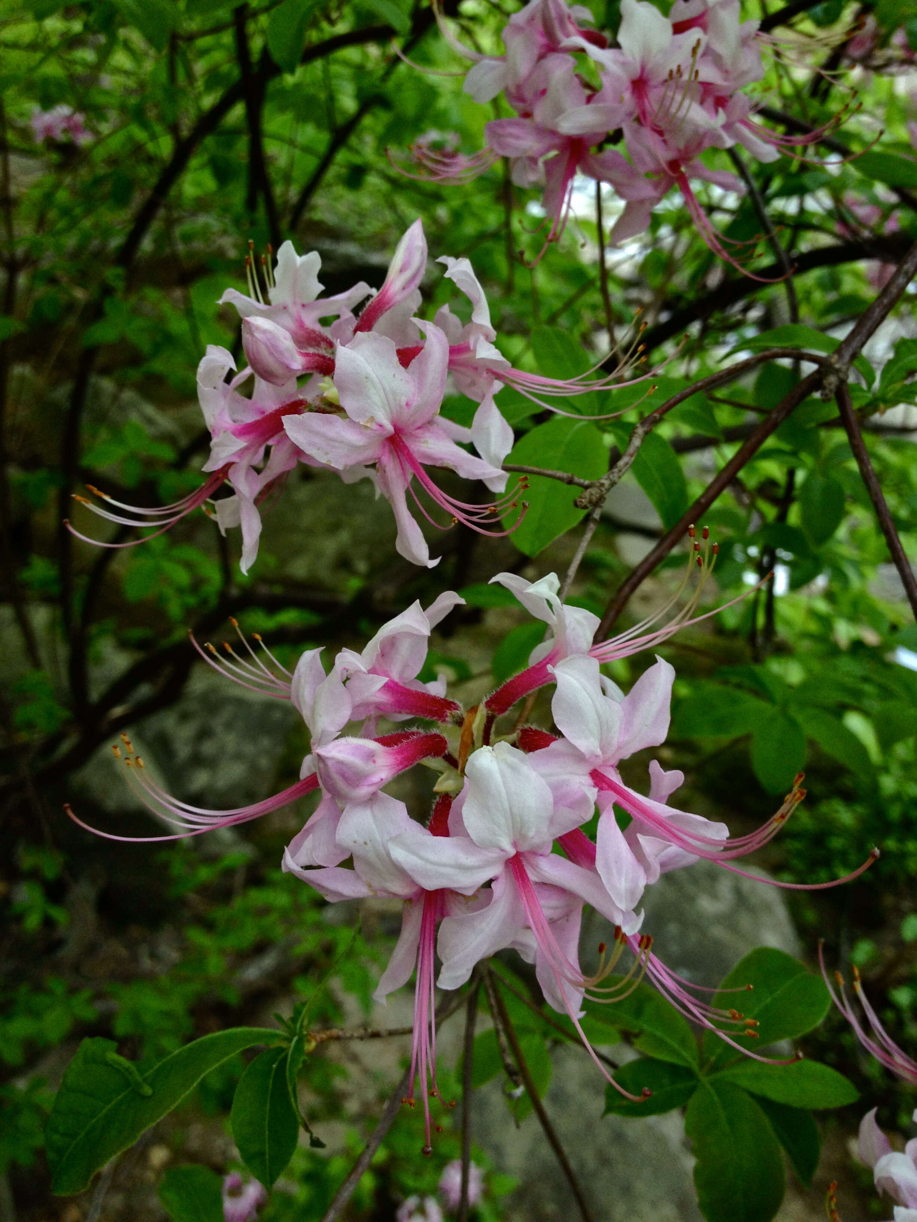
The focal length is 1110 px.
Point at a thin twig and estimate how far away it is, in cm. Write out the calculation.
Location: (769, 232)
Edges: (734, 148), (799, 319)
Apparent size = √((799 - 734)² + (319 - 148)²) = 183 px
Real size ≈ 4.8 cm
Depth = focal length · real size / apparent size = 1110 · 4.8 / 183 = 29.1 cm
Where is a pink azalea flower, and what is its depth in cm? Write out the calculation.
Location: (417, 911)
Edges: (368, 801), (429, 1152)
Apparent size = √((429 - 368)² + (1152 - 801)²) = 356 px
Real size ≈ 5.6 cm
Depth = focal length · real size / apparent size = 1110 · 5.6 / 356 = 17.5 cm
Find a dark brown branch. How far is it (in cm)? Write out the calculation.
Location: (705, 499)
Edges: (596, 638), (818, 369)
Apparent size = √((818 - 596)² + (638 - 369)²) = 349 px
Real size ≈ 6.8 cm
Depth = focal length · real size / apparent size = 1110 · 6.8 / 349 = 21.6 cm
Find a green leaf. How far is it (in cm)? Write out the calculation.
Location: (119, 1102)
Edges: (48, 1151), (270, 1029)
Apparent size = √((270 - 48)² + (1151 - 1029)²) = 253 px
Real size ≈ 4.3 cm
Depth = focal length · real size / apparent size = 1110 · 4.3 / 253 = 18.9 cm
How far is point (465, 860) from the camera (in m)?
0.164
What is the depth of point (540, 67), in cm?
24.0
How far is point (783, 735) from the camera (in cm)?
29.7
